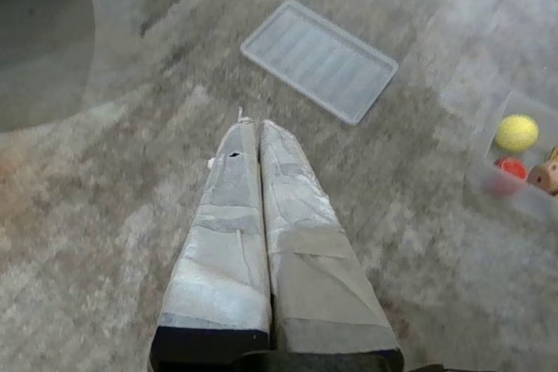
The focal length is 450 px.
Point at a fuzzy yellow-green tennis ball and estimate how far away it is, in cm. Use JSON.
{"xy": [519, 129], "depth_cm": 79.9}
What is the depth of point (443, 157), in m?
0.828
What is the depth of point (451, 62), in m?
0.932
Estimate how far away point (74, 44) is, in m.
0.888
